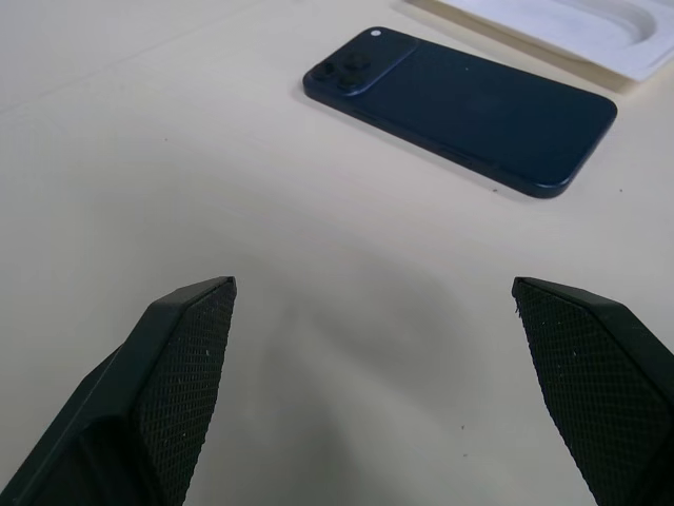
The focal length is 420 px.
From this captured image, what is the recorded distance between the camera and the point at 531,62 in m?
0.235

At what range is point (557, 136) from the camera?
0.192 m

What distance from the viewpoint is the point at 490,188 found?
0.608 feet

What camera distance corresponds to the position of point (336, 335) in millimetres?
141

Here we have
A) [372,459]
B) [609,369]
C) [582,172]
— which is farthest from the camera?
[582,172]

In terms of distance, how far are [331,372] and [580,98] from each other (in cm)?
18.4

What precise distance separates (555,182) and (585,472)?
133 mm

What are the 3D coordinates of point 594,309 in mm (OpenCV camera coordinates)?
(47, 10, 75)

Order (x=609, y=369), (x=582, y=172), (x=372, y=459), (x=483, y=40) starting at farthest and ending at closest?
(x=483, y=40) → (x=582, y=172) → (x=372, y=459) → (x=609, y=369)

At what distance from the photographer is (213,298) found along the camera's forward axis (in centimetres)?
8.7

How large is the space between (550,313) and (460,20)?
0.802 ft

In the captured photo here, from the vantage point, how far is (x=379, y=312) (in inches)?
5.74

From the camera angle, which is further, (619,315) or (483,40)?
(483,40)

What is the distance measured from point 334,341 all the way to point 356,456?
3.7 centimetres

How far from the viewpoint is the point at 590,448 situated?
7.2 cm

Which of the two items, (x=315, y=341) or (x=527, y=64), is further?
(x=527, y=64)

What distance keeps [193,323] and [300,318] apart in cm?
7.1

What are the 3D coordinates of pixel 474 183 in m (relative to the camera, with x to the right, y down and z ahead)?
(0.061, -0.033, 0.187)

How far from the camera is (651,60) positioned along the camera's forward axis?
0.217m

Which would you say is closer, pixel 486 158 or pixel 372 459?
pixel 372 459

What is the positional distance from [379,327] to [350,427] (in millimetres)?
34

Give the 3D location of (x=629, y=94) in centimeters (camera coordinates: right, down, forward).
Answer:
(15.0, -8.4, 21.2)

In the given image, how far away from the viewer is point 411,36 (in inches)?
9.76
